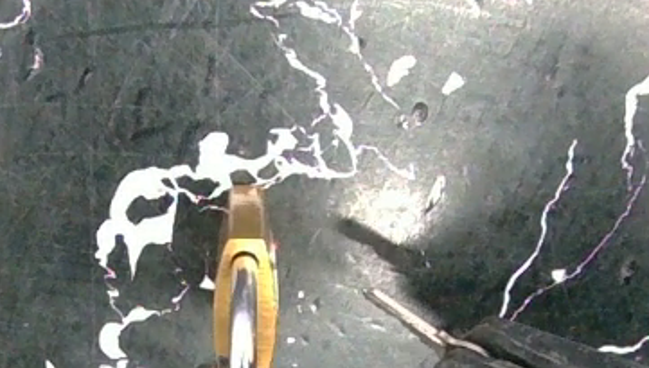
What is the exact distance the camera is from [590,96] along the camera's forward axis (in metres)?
0.176

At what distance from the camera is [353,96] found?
6.77 inches

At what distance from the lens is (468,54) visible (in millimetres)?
171

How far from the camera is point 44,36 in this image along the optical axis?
163mm

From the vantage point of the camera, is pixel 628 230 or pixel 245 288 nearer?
pixel 245 288

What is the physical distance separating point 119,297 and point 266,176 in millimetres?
46

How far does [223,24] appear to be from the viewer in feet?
0.543

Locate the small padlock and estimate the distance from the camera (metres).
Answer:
(243, 288), 0.146 metres

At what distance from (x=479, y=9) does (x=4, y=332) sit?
0.431 ft

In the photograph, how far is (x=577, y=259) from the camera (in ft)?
0.613

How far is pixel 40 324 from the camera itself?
182mm

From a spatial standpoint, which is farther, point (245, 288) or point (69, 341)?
point (69, 341)

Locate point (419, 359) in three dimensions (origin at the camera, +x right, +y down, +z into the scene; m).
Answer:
(0.023, 0.044, 0.192)

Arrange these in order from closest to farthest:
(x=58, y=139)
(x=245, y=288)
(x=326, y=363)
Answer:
(x=245, y=288) < (x=58, y=139) < (x=326, y=363)

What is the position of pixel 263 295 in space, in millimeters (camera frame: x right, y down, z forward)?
(-12, 21, 148)

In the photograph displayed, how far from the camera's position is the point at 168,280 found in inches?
7.12

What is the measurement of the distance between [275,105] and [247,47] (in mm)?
13
